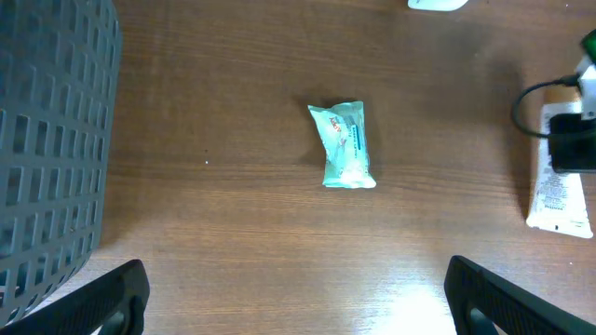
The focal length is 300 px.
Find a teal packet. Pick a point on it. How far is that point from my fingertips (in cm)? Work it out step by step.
Where the fingertips would meet: pixel (296, 275), depth ≈ 9.5 cm
Teal packet: pixel (340, 120), depth ≈ 39.9 cm
Ahead = object depth - fingertip depth = 39.9 - 9.5 = 30.4 cm
Right of the fingertips ≈ 5.4 cm
Down from the fingertips ≈ -9.7 cm
Distance = √(ahead² + right² + down²) = √(30.4² + 5.4² + (-9.7)²) = 32.4 cm
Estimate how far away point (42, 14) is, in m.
0.226
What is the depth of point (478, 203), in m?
0.467
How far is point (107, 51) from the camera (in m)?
0.354
